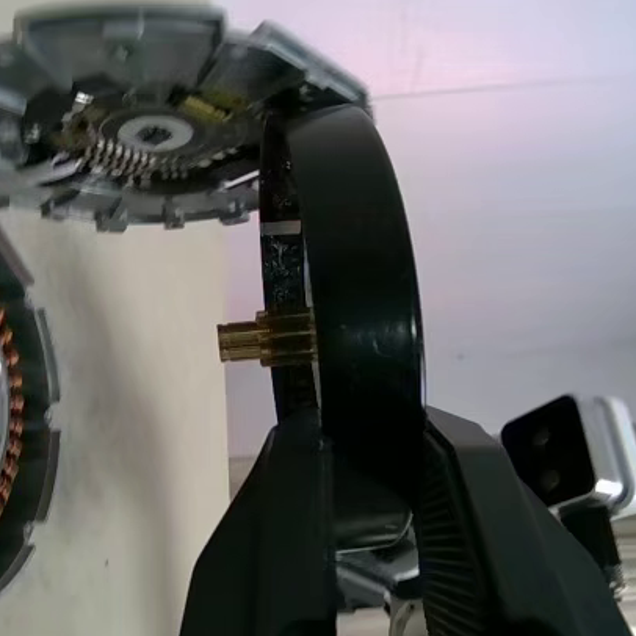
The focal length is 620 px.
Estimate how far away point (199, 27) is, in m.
0.084
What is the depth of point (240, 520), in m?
0.070
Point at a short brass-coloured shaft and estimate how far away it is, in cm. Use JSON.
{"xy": [274, 339], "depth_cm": 12.0}
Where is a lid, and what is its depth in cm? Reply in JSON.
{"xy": [115, 118], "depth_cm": 10.7}
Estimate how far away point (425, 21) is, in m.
0.701
